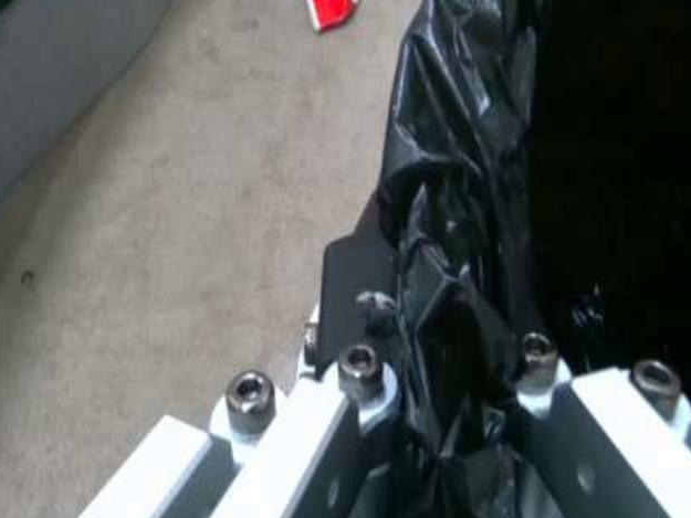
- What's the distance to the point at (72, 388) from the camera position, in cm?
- 57.3 cm
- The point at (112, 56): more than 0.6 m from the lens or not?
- yes
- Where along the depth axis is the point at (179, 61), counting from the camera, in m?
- 0.920 m
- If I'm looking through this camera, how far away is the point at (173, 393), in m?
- 0.565 m
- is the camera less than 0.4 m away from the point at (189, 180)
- no
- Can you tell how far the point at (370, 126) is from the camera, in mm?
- 775 mm
